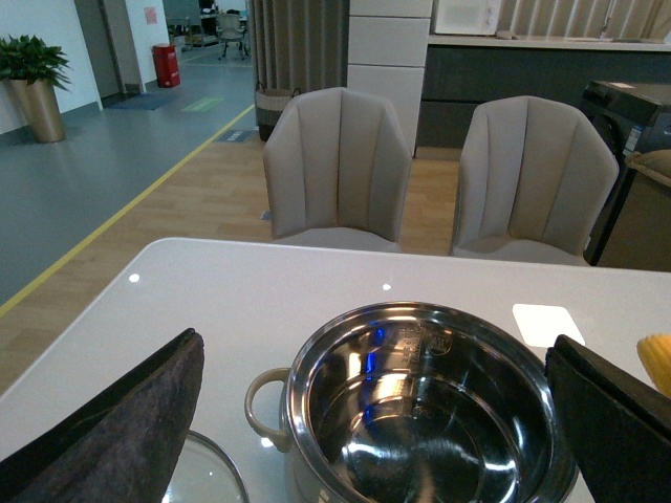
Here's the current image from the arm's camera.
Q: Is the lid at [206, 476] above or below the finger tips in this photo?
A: below
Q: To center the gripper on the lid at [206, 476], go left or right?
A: left
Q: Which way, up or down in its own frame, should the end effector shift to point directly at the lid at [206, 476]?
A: down
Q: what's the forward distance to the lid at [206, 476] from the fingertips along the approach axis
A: 17.7 centimetres
